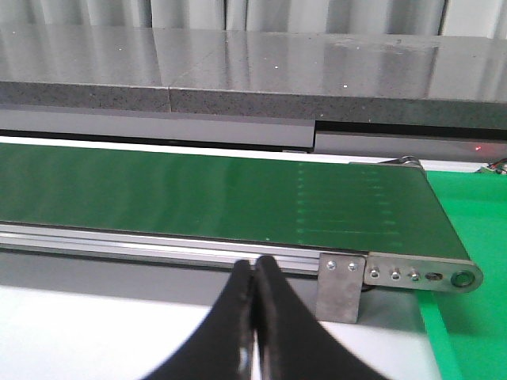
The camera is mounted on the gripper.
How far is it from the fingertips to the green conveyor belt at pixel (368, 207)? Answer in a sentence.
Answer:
The distance separating the green conveyor belt at pixel (368, 207) from the fingertips is 25.4 cm.
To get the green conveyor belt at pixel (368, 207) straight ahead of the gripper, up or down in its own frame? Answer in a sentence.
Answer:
In gripper coordinates, pointing straight at the green conveyor belt at pixel (368, 207) requires the gripper to move down.
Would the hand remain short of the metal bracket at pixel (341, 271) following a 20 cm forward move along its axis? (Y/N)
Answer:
N.
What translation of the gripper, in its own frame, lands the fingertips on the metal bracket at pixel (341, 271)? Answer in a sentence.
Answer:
Measured from the fingertips in the tool frame, the metal bracket at pixel (341, 271) lies 6.5 cm right, 9.9 cm down and 15.9 cm forward.
